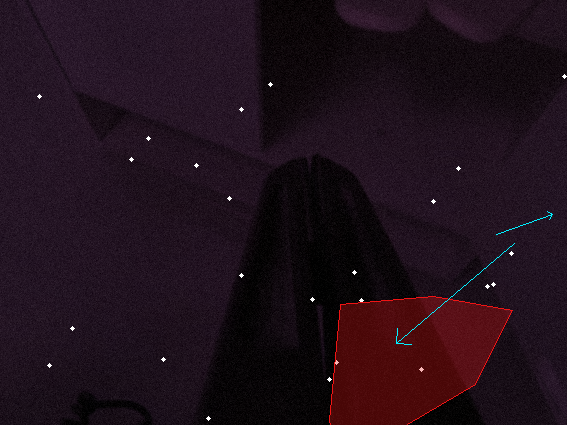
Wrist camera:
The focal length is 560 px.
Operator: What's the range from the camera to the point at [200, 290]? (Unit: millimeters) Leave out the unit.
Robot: 803
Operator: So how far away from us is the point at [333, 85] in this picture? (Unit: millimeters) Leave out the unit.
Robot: 765
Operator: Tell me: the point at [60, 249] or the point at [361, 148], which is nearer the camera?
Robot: point at [361, 148]
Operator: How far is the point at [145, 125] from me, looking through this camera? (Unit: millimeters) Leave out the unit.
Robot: 907
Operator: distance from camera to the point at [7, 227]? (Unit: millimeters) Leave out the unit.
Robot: 857
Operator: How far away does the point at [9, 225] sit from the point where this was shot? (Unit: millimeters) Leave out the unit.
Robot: 858
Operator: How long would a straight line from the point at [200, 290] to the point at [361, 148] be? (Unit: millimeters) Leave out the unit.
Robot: 304
